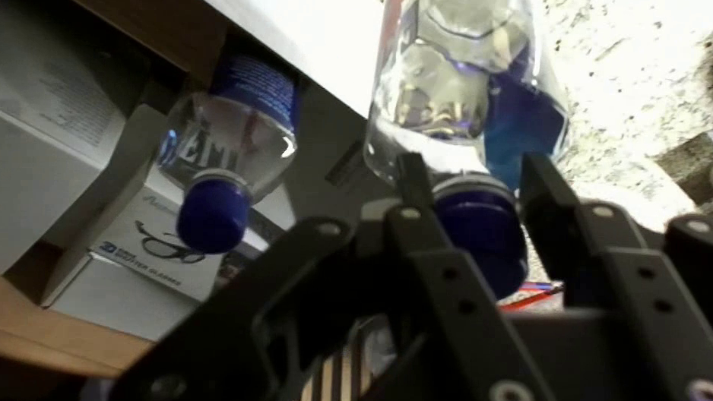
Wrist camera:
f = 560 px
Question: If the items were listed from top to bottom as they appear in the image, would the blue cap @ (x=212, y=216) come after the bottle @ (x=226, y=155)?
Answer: yes

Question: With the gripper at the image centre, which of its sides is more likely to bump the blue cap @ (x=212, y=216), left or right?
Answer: left

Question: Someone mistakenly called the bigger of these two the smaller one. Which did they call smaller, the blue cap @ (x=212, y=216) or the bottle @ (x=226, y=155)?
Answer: the bottle

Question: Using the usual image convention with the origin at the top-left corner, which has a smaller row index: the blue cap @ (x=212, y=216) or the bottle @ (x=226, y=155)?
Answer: the bottle

